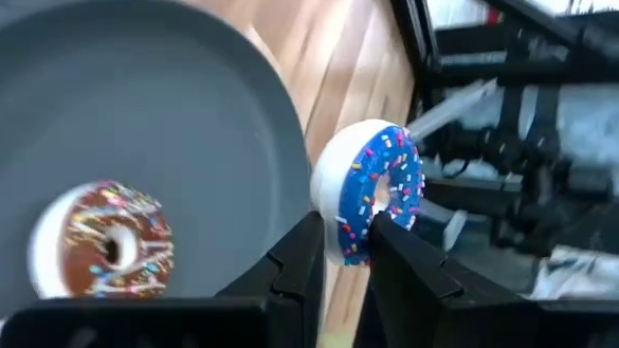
(1) Distance from the grey plate @ x=138, y=136 to the surface at x=144, y=337?
Solution: Around 0.130 meters
(2) Please tell me the depth of the surface at x=99, y=227 as seen from the camera.
Solution: Around 0.116 meters
(3) Next, the distance between the surface at x=434, y=97 and the surface at x=331, y=79.
Solution: Around 0.266 meters
(4) Tell me the distance from the camera to the grey plate @ x=138, y=136.
Solution: Around 0.148 meters
